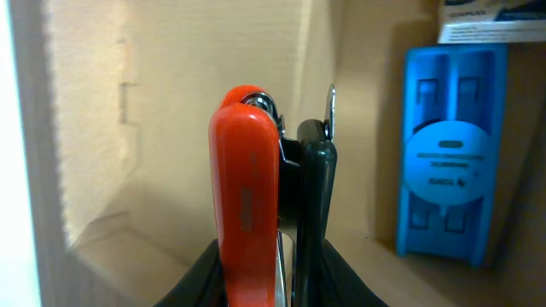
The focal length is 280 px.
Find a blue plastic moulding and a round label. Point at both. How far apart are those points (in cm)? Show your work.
Blue plastic moulding: at (455, 73), depth: about 16.7 cm
Round label: at (448, 153), depth: about 17.1 cm
Offset in the image plane: about 4.9 cm
Depth offset = 17.1 - 16.7 = 0.4 cm
Straight-line distance = sqrt(offset in the image plane^2 + depth offset^2) = sqrt(4.9^2 + 0.4^2) = 4.9 cm
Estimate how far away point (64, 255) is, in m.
0.188
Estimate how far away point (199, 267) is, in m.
0.072
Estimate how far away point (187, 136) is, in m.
0.164
